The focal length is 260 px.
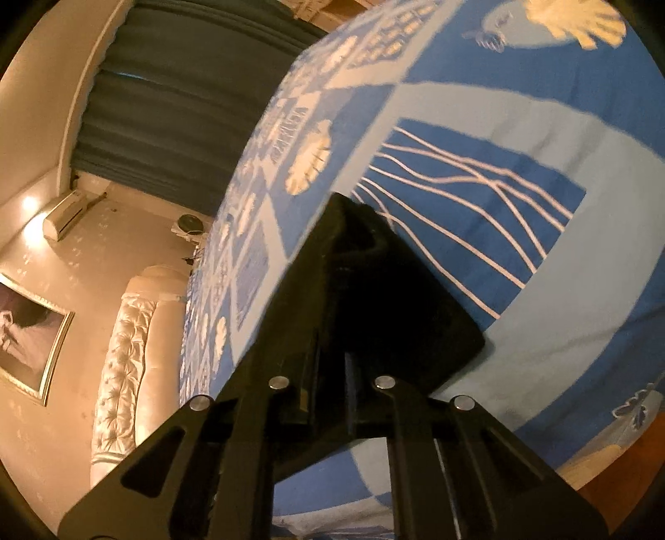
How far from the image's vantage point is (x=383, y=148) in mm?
194

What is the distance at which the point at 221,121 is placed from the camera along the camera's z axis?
2319 mm

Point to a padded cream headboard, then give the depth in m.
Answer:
(125, 353), 1.185 m

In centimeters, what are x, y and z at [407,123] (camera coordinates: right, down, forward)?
(5.9, -11.5, 17.5)

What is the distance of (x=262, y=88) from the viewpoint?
7.316 ft

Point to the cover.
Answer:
(540,291)

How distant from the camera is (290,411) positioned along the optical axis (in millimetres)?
71

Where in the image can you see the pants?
(374, 299)

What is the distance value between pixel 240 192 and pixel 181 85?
2.420 m

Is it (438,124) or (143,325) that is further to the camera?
(143,325)

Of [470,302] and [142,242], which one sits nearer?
[470,302]

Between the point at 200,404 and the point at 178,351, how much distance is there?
1.687 meters

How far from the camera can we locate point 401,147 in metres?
0.176

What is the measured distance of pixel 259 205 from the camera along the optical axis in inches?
19.75

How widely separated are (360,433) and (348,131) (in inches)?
11.11

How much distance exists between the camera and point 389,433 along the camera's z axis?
0.065 metres

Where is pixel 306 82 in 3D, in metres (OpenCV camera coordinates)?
(-0.073, -0.508, 0.567)

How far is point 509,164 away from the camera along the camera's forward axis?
99 mm

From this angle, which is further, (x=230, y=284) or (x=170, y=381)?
(x=170, y=381)

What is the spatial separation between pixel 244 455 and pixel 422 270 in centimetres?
11.7
